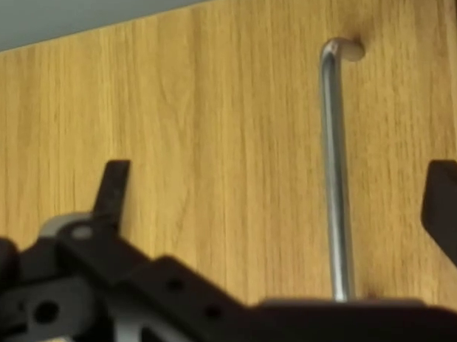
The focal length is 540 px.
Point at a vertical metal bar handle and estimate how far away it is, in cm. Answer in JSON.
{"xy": [336, 169], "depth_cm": 20.0}
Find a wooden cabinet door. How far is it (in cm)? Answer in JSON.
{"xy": [174, 125], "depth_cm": 28.4}
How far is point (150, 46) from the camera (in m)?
0.297
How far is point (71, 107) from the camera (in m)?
0.334
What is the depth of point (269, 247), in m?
0.248
